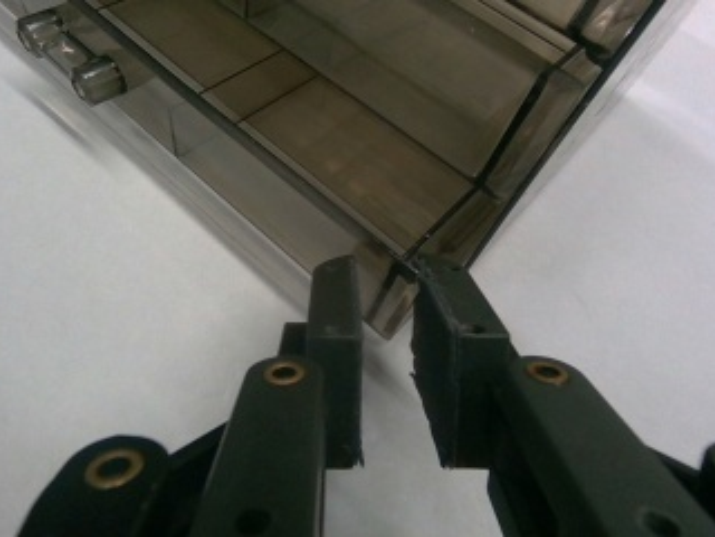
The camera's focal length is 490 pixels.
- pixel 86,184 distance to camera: 131 millimetres
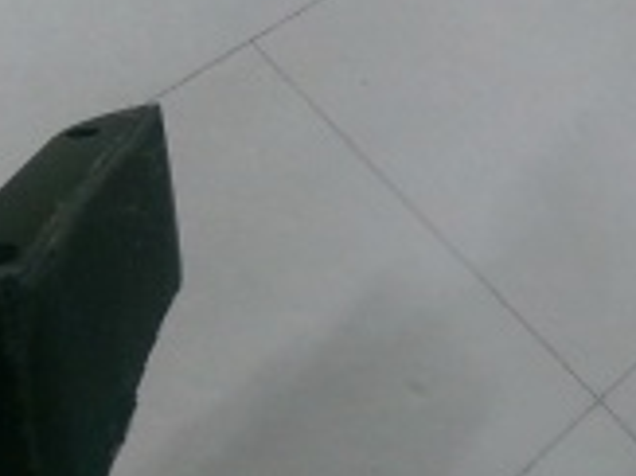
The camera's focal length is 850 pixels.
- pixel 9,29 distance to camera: 168 millimetres
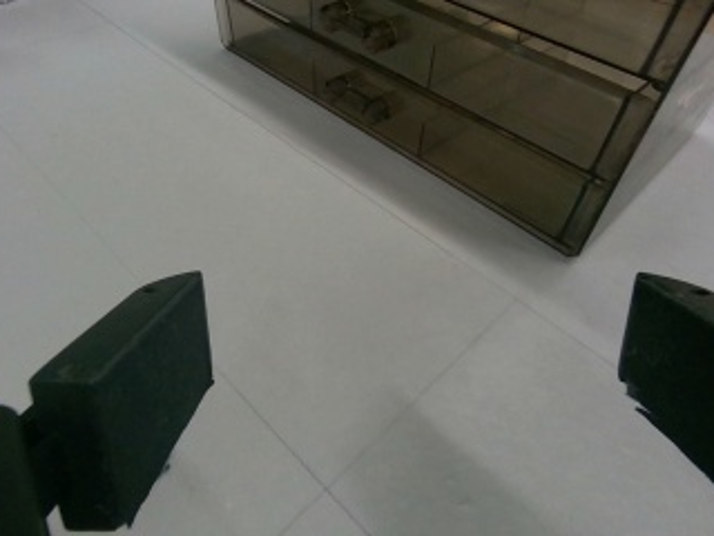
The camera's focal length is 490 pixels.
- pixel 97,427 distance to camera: 62 millimetres
